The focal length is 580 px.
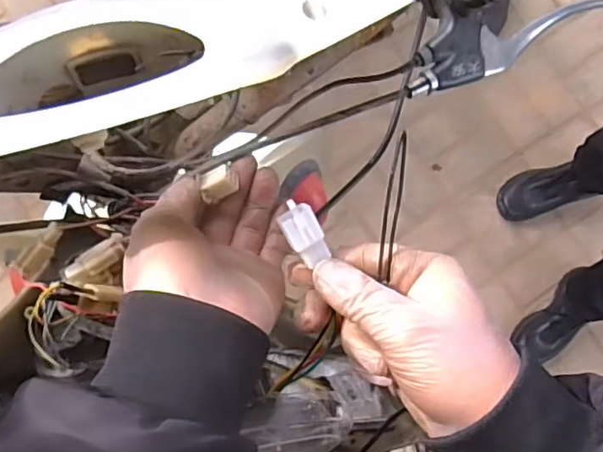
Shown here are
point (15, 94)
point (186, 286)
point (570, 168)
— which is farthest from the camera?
point (570, 168)

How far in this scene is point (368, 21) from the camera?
11.37 inches

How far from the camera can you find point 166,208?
12.15 inches

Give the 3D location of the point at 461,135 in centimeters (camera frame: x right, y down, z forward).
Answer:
(36.0, -20.3, 130.4)

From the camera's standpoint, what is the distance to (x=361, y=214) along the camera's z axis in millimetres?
1254

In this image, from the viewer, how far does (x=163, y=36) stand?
374 mm

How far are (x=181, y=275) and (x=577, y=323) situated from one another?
3.611ft

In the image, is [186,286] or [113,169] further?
[113,169]

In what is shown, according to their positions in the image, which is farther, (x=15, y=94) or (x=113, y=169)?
(x=15, y=94)

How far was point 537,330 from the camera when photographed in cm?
122.9

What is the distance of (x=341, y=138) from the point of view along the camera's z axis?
1314 millimetres

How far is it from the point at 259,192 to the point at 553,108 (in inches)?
45.33

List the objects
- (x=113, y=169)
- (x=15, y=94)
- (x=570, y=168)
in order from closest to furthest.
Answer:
(x=113, y=169), (x=15, y=94), (x=570, y=168)

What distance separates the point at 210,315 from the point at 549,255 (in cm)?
121.7

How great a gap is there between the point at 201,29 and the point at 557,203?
44.40 inches

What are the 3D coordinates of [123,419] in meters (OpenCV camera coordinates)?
(-0.068, 0.074, 0.220)

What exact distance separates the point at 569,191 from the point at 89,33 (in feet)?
3.706

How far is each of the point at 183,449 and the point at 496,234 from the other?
1167mm

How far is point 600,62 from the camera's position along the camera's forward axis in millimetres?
1344

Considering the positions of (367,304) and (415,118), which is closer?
(367,304)

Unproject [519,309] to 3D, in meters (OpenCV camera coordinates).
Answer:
(0.495, 0.189, 1.313)

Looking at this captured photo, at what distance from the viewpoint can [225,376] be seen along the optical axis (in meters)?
0.252

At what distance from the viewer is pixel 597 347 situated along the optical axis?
4.045ft
